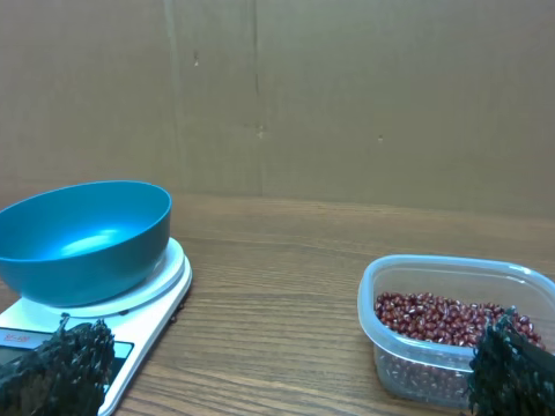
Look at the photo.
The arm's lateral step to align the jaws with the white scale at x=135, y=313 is 15.0 cm left.
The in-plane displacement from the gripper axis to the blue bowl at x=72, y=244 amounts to 25.1 cm left and 13.9 cm down.
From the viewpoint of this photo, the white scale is 34.7 cm away.
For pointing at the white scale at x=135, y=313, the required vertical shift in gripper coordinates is down.
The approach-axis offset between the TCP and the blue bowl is 28.5 cm.
